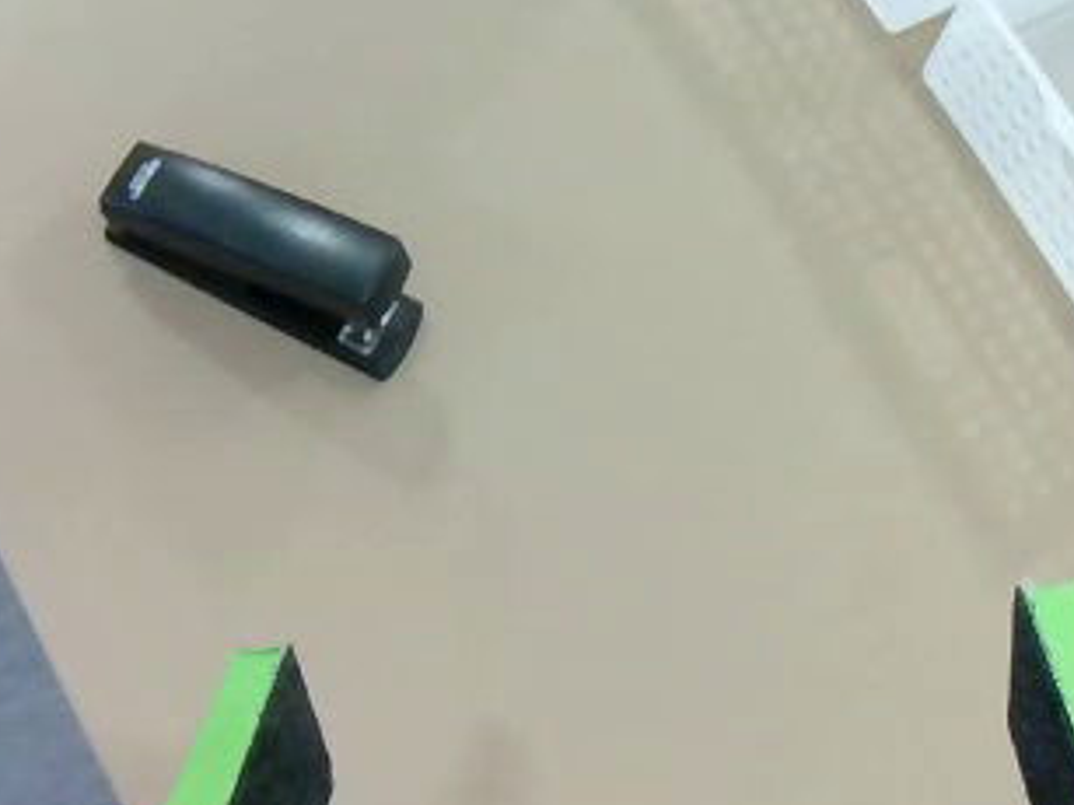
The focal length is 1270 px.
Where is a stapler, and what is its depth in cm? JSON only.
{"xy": [264, 260], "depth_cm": 40.7}
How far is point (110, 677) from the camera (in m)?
0.401
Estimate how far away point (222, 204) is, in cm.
41.3
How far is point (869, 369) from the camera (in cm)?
49.1
